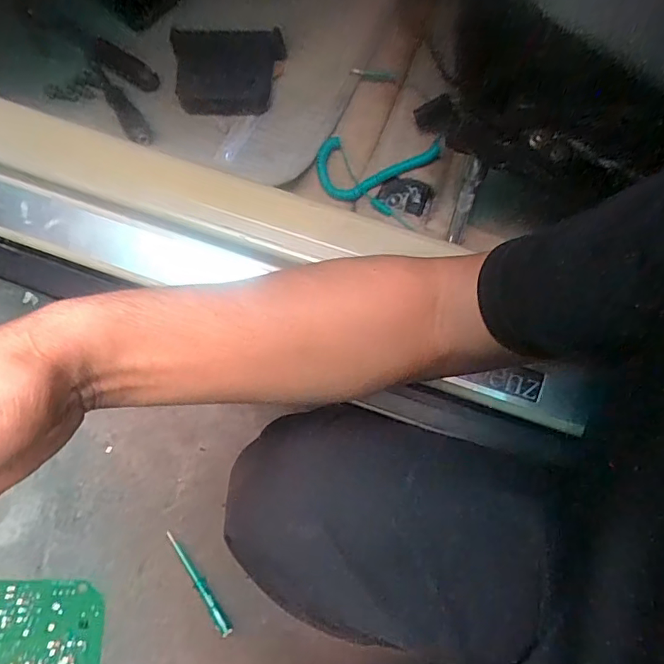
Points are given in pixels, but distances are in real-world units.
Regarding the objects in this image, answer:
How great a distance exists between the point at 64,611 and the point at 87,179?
336 mm

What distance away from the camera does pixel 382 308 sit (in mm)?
298

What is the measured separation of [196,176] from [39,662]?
0.35m

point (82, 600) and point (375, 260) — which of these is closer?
point (82, 600)

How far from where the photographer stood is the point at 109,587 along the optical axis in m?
0.67

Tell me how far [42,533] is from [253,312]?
1.991 feet

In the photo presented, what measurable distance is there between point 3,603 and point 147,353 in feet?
0.37

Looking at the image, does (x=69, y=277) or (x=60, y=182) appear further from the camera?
(x=69, y=277)

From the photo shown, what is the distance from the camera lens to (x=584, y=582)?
387 mm

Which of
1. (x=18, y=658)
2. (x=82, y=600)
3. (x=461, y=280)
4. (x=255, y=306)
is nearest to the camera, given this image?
(x=18, y=658)

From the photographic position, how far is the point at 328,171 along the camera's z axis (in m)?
0.56

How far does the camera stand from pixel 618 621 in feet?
1.22

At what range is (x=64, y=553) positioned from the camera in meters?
0.68

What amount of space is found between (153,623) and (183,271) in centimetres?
49.6

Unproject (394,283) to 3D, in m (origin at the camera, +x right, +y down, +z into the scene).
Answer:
(0.038, -0.029, 0.306)

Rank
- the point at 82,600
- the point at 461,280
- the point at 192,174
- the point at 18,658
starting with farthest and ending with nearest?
the point at 192,174
the point at 461,280
the point at 82,600
the point at 18,658

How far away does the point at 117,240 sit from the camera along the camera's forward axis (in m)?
0.45

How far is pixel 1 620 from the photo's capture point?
0.20m

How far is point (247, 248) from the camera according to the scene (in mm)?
421

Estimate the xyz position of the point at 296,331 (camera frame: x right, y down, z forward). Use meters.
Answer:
(-0.020, 0.000, 0.279)

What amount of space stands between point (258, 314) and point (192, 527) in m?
0.51

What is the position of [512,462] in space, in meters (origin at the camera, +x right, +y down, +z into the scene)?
(0.156, 0.112, 0.436)

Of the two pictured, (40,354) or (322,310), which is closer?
(40,354)
